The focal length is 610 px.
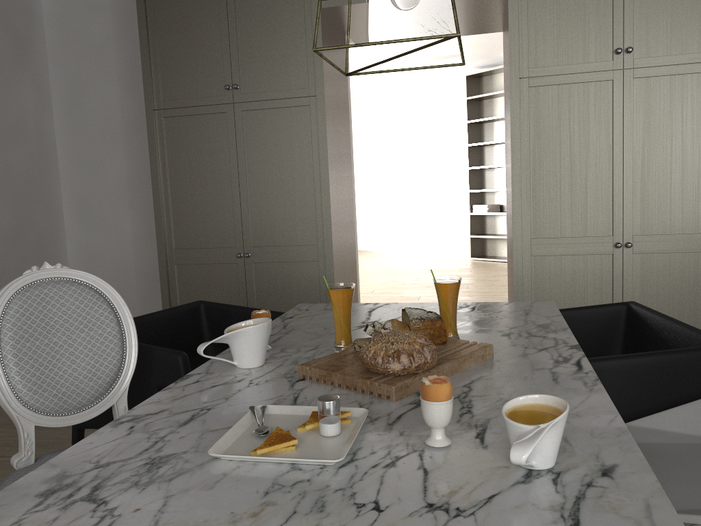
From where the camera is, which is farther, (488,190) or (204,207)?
(488,190)

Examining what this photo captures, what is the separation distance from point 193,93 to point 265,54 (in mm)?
468

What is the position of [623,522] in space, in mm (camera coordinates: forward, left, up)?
(685, -308, -293)

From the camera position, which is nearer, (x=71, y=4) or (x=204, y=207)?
(x=204, y=207)

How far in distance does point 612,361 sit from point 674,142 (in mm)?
1968

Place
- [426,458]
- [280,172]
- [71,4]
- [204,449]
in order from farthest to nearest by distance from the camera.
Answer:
[71,4]
[280,172]
[204,449]
[426,458]

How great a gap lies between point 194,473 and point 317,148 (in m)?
2.57

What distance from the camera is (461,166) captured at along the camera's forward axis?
8413mm

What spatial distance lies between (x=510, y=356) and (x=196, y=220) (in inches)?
97.9

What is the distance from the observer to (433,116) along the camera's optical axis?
8693mm

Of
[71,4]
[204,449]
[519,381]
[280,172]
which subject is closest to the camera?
[204,449]

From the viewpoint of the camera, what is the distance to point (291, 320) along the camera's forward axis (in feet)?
6.21

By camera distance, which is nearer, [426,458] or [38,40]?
[426,458]

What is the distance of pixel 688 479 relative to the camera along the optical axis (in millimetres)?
1101

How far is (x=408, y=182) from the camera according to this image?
30.3 ft

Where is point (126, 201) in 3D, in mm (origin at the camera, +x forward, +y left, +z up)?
(4122, 1522, 416)

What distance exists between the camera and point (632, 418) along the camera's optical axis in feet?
4.50

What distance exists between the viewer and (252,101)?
3.31 metres

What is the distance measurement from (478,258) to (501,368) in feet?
22.4

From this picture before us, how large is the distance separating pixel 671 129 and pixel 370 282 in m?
3.97

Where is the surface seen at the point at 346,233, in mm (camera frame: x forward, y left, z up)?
(3617, 22, 173)

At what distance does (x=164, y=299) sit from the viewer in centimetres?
355

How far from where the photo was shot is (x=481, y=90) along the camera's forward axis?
799cm
